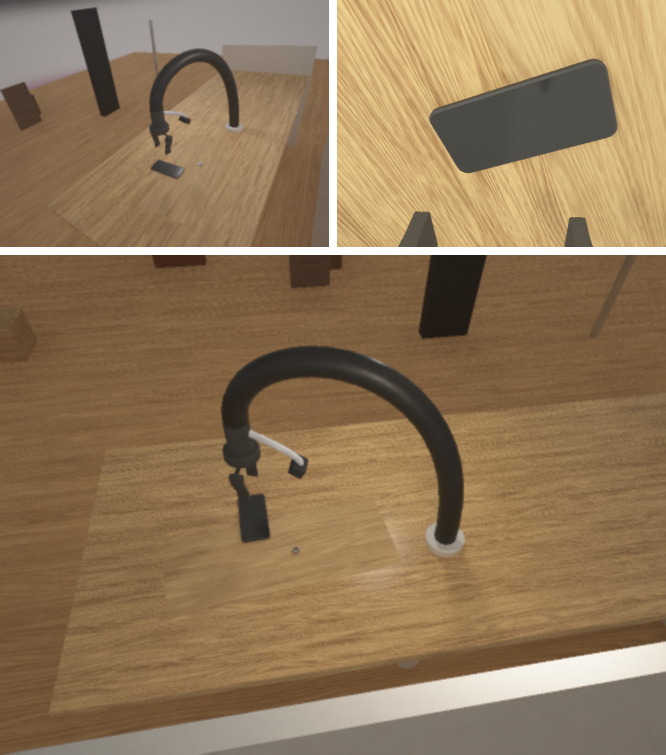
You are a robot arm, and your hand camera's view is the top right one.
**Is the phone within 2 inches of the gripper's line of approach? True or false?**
True

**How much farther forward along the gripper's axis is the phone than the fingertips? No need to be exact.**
About 4 inches

